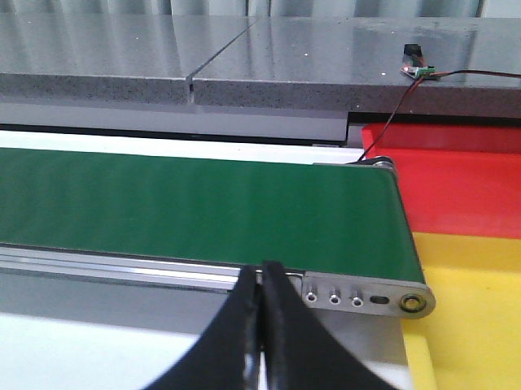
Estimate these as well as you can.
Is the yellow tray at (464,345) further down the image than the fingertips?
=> Yes.
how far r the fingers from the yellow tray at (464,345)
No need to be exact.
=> 9 in.
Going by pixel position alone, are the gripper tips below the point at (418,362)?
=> No.
